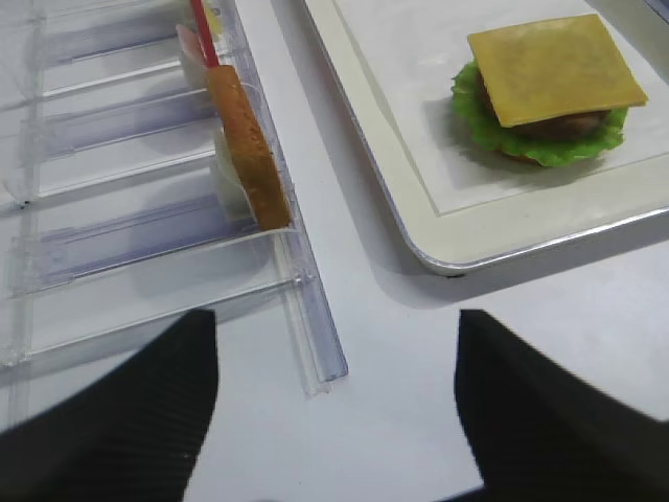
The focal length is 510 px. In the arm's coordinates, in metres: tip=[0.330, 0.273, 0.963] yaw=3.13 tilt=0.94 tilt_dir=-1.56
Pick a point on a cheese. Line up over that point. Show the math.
Cheese: at (551, 68)
Going straight down, the gripper lands at: (348, 457)
Gap right in the picture: about 0.136 m
Gap up in the picture: about 0.221 m
Picture right, in the arm's axes = (cos(yaw), sin(yaw)) = (cos(3.13), sin(3.13)) = (-1.000, 0.012)
Picture up, in the arm's axes = (-sin(yaw), cos(yaw)) = (-0.012, -1.000)
Move = gap right * picture right + gap up * picture up = 0.136 * (-1.000, 0.012) + 0.221 * (-0.012, -1.000) = (-0.139, -0.219) m
Goal = tip + move = (0.330, 0.273) + (-0.139, -0.219) = (0.191, 0.054) m
Length of the move = sqrt((-0.139)^2 + (-0.219)^2) = 0.259 m
Lined up to begin with (within 0.02 m)? 0.259 >= 0.02, so no
